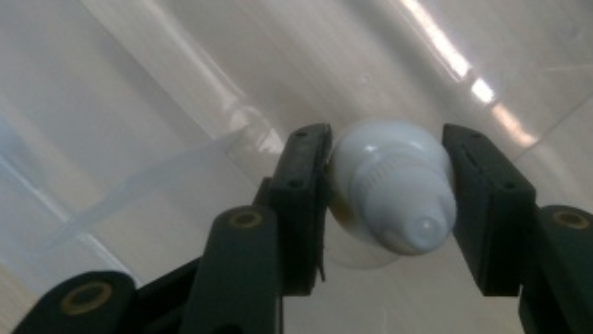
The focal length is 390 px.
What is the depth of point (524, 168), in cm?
18.0
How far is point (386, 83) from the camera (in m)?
0.173
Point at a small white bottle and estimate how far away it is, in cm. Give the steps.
Location: (388, 168)
Opposite edges: (334, 187), (451, 187)
Apparent size = 451 - 334 = 117 px
Actual size: about 2.6 cm
Distance from the camera = focal length * actual size / apparent size = 390 * 2.6 / 117 = 8.7 cm
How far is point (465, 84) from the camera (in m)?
0.173
